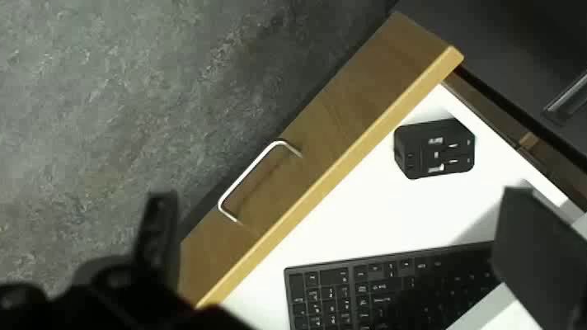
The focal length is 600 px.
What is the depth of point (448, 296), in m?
0.757
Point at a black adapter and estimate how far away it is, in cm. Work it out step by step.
Location: (434, 148)
Endpoints: (394, 154), (475, 142)
Size in pixels = sqrt((475 - 394)^2 + (154 - 142)^2) = 82 px
Actual size ≈ 8.8 cm
Depth = focal length * actual size / size in pixels = 600 * 8.8 / 82 = 64.4 cm
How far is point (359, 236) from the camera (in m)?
0.719
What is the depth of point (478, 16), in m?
0.944
